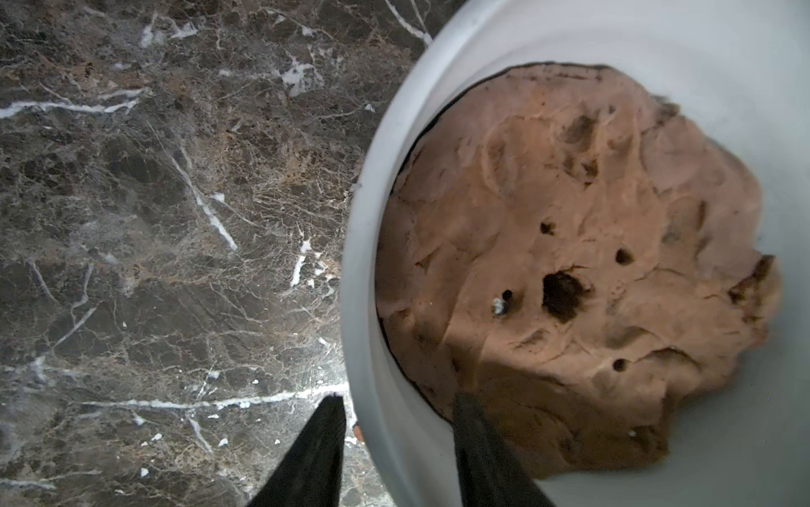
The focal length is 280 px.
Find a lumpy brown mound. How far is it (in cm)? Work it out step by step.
Location: (566, 196)
Edges: (441, 414), (691, 122)
Apparent size = √((691 - 441)² + (414 - 122)²) = 384 px
Actual size ≈ 14.7 cm
Depth = focal length × actual size / apparent size = 280 × 14.7 / 384 = 10.7 cm
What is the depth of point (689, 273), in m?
0.121
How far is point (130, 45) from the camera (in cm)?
22.5
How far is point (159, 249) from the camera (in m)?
0.232
